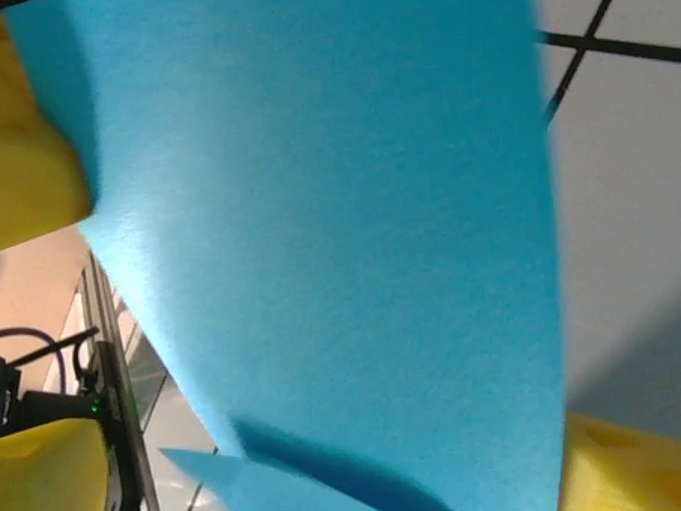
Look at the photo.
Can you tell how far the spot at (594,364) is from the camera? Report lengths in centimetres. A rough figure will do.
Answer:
about 15 cm
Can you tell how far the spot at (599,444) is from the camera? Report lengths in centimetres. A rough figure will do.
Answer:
about 8 cm
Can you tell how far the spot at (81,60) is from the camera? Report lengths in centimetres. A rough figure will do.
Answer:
about 9 cm
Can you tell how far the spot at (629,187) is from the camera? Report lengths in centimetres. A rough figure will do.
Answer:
about 15 cm
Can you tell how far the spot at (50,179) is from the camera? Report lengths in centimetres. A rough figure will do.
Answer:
about 11 cm
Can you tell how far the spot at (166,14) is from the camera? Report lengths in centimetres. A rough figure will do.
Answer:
about 7 cm
